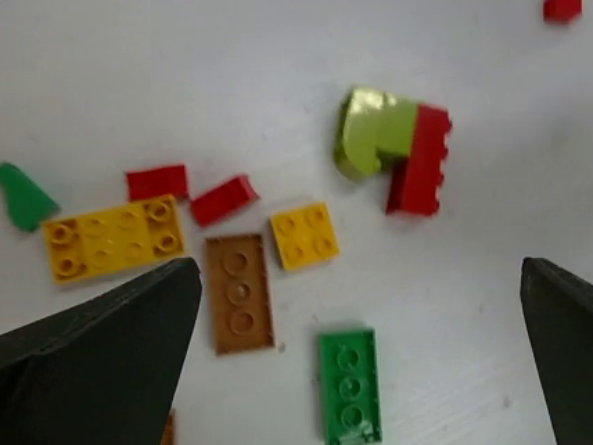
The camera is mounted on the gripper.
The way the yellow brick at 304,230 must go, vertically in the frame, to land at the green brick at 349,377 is down.
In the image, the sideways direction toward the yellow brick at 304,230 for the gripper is left.
